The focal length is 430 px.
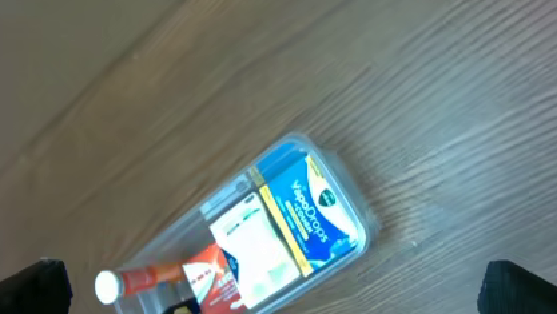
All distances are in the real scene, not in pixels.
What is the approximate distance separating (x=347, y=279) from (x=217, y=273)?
0.517ft

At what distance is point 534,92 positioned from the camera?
1.376 ft

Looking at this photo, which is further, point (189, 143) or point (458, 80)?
point (189, 143)

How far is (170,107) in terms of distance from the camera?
632 millimetres

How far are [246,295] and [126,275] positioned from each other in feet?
0.450

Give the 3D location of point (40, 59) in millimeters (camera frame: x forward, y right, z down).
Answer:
(614, -348, -142)

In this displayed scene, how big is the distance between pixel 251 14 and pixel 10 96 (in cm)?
40.3

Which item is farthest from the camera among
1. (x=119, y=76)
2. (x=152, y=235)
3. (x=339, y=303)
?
(x=119, y=76)

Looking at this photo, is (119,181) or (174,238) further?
(119,181)

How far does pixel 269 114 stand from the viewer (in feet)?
1.819

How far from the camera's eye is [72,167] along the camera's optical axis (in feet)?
2.381

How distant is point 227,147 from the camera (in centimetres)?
58.2

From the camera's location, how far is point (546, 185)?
414 millimetres

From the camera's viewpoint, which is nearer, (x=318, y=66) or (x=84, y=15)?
(x=318, y=66)

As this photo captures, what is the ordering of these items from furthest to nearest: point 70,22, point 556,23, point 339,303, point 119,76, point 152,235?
point 119,76
point 152,235
point 70,22
point 339,303
point 556,23

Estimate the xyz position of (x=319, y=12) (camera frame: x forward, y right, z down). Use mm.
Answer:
(527, 51, -179)

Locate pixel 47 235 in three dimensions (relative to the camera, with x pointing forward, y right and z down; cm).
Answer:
(74.8, -40.0, 13.6)

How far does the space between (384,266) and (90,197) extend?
478mm

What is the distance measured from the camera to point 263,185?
1.668 feet

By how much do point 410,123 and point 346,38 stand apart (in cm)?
12.8

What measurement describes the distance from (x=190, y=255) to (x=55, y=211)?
0.326 m

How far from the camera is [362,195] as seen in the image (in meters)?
0.495

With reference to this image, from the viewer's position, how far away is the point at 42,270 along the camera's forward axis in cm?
8.7
